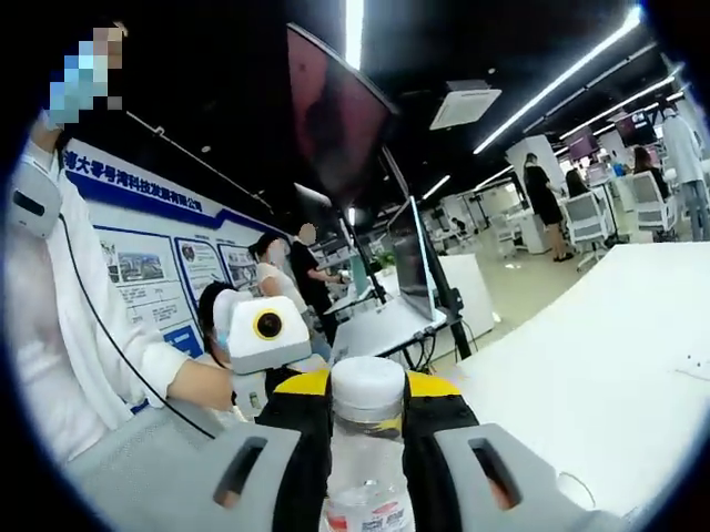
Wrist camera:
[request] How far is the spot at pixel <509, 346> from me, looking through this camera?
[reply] Approximately 0.46 meters.
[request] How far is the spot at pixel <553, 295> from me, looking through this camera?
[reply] Approximately 1.89 meters.
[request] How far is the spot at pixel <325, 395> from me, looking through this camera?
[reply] Approximately 0.08 meters.
